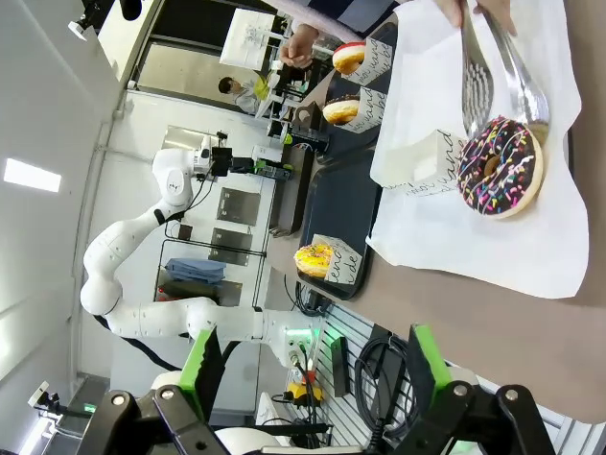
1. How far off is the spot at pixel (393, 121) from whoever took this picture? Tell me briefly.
Looking through the camera, the spot at pixel (393, 121) is about 453 mm away.
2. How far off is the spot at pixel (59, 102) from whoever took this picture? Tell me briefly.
Looking through the camera, the spot at pixel (59, 102) is about 2382 mm away.
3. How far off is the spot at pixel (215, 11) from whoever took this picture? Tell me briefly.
Looking through the camera, the spot at pixel (215, 11) is about 3927 mm away.
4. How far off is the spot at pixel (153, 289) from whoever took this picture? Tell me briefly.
Looking through the camera, the spot at pixel (153, 289) is about 4127 mm away.
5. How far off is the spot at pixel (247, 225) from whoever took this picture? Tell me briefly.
Looking through the camera, the spot at pixel (247, 225) is about 4479 mm away.
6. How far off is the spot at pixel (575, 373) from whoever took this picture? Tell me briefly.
Looking through the camera, the spot at pixel (575, 373) is about 192 mm away.
